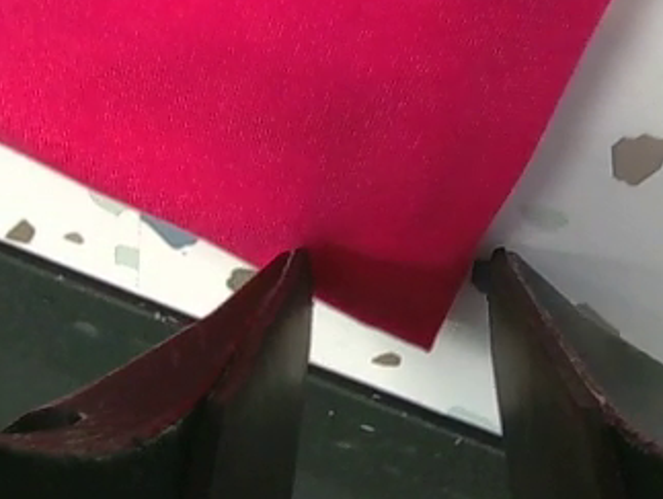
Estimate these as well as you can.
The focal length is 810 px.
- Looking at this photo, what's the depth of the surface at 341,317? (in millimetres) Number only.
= 171
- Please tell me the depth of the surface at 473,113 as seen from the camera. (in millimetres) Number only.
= 126
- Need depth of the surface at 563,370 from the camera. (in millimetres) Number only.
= 89
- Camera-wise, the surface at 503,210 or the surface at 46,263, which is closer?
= surface at 503,210
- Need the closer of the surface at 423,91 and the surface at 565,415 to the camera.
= surface at 565,415
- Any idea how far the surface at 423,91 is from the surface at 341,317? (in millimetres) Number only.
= 61
